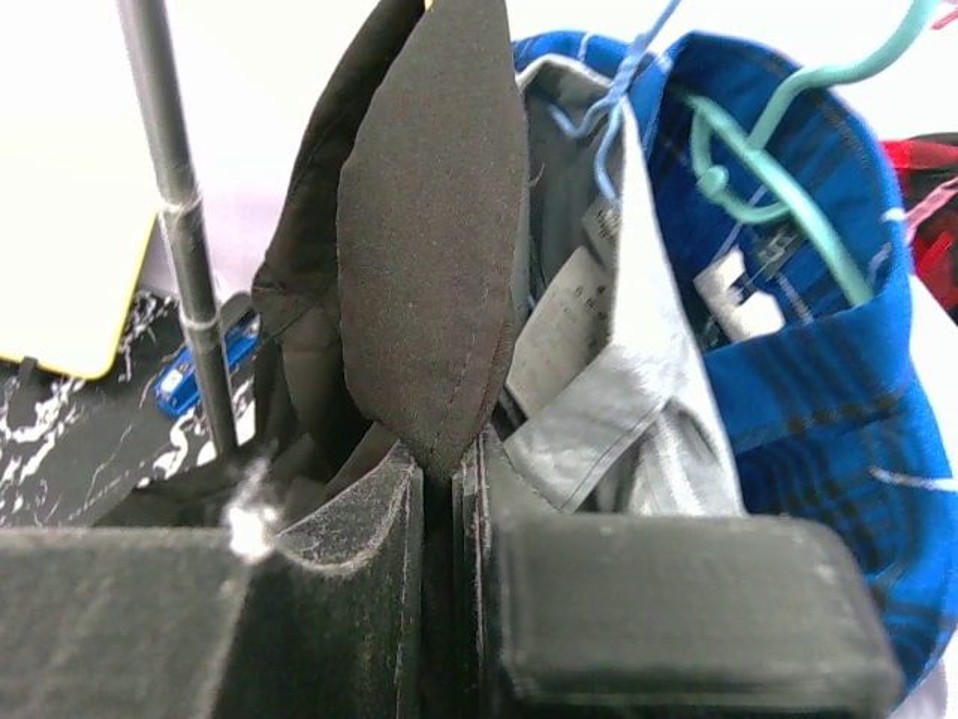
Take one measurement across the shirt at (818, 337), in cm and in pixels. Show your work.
Actual size: about 23.6 cm
Opposite edges: (726, 38), (924, 675)
Apparent size = sqrt((924 - 726)^2 + (675 - 38)^2) = 667 px
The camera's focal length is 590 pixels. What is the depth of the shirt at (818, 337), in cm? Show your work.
Distance = focal length * actual size / apparent size = 590 * 23.6 / 667 = 20.9 cm
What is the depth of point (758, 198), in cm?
23.4
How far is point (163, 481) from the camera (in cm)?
54.4
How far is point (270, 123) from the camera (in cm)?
54.2
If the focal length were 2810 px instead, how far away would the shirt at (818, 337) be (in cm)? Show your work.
Distance = focal length * actual size / apparent size = 2810 * 23.6 / 667 = 99.4 cm
